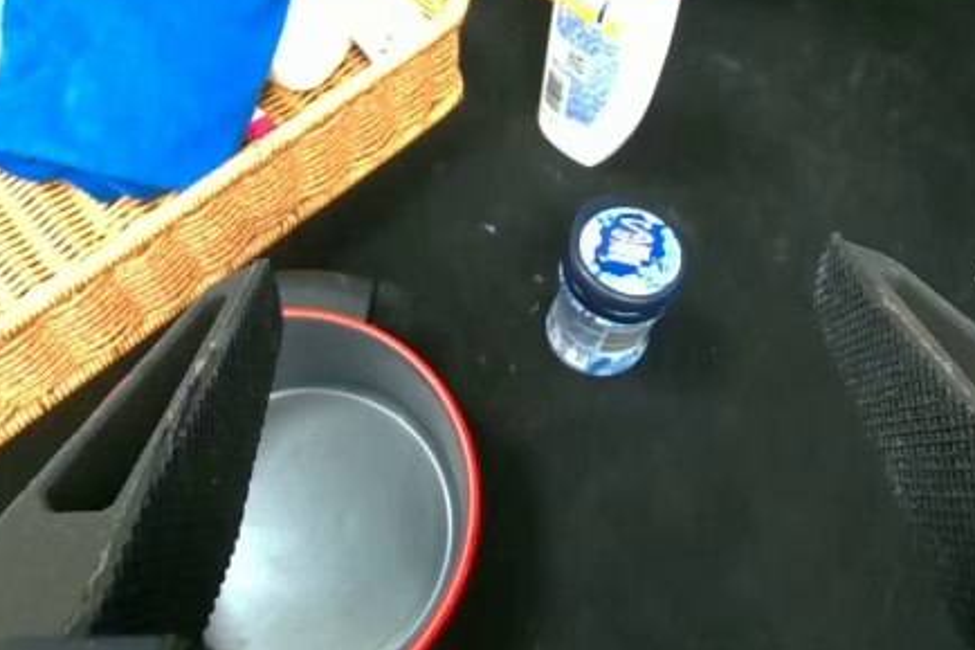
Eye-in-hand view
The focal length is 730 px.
### Ignore everything else; how wide is the blue cap at pixel <625, 248>?
[A] 45 millimeters [B] 140 millimeters [C] 246 millimeters [D] 79 millimeters
A

### What's the depth of the blue cap at pixel <625, 248> in this frame?
[A] 284 millimeters [B] 132 millimeters
A

